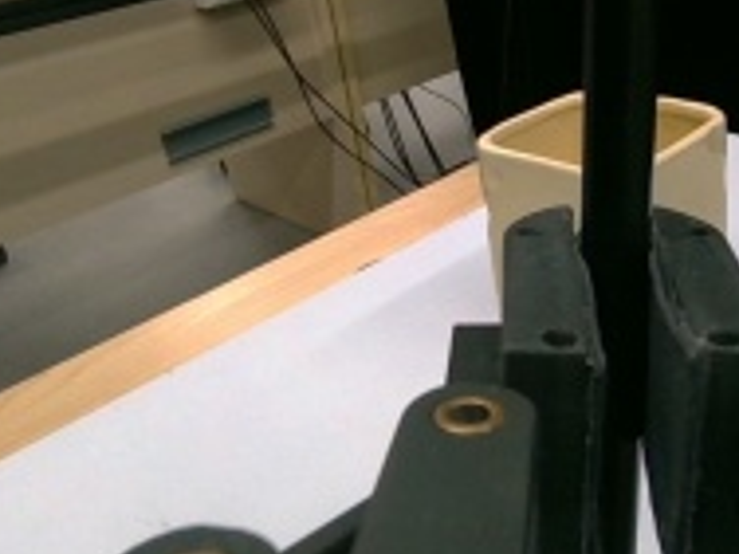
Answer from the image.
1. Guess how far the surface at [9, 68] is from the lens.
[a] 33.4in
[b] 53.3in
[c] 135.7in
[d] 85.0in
[b] 53.3in
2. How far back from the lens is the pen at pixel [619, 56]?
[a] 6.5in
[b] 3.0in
[b] 3.0in
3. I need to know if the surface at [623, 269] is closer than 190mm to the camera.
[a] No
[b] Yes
[b] Yes
